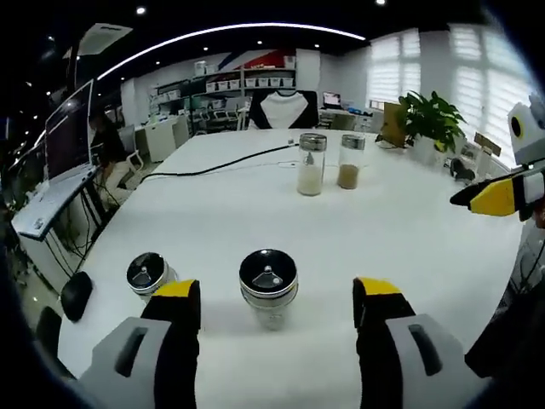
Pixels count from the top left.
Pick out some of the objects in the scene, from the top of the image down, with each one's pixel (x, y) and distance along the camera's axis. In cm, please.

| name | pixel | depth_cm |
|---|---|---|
| white storage bin | [289, 61] | 367.0 |
| white storage bin | [199, 68] | 343.7 |
| white storage bin | [212, 68] | 356.2 |
| white storage bin | [262, 82] | 391.1 |
| white storage bin | [274, 82] | 393.6 |
| white storage bin | [287, 83] | 396.3 |
| white storage bin | [233, 84] | 387.4 |
| computer monitor | [330, 99] | 277.1 |
| white storage bin | [218, 104] | 411.4 |
| black and white chair | [268, 109] | 108.8 |
| glass jar with lid | [312, 146] | 31.9 |
| glass jar with lid | [352, 148] | 35.2 |

